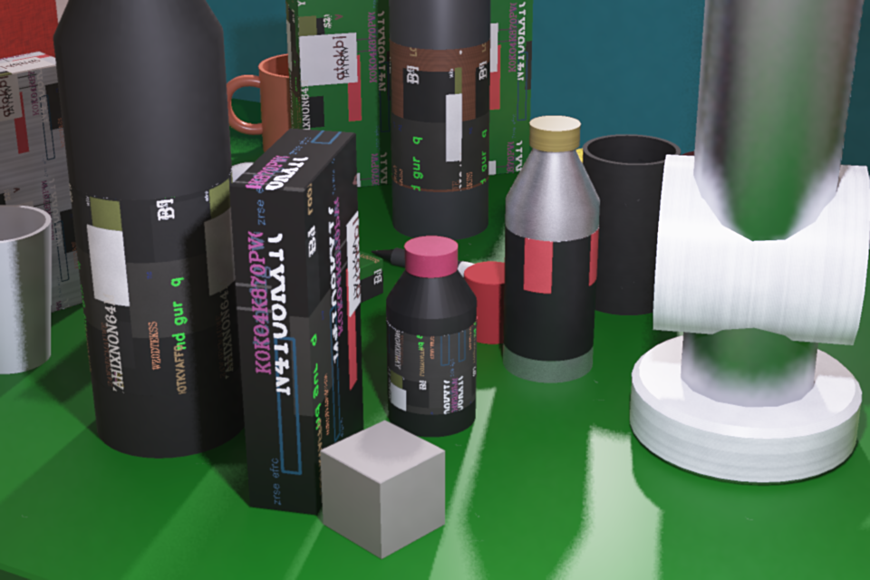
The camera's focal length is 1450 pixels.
Need the farther of the block seen at [382, 488] and the bottle seen at [550, 258] from the camera.
A) the bottle
B) the block
-> A
Depth-wise, which is further back, the mug seen at [627, 217] or the surface at [129, 364]?
A) the surface at [129, 364]
B) the mug seen at [627, 217]
-> B
How much distance separates the camera from the surface at [361, 424]?
A) 817.9 cm
B) 178.5 cm
C) 382.1 cm
D) 83.4 cm
-> D
Which object lies further away from the lens, the surface at [376, 415] or the surface at [433, 497]?
A) the surface at [433, 497]
B) the surface at [376, 415]
-> B
From where this photo was taken, how far away is the surface at [729, 263]?
A) 75.3 cm
B) 17.6 cm
C) 36.4 cm
D) 155.7 cm
-> A
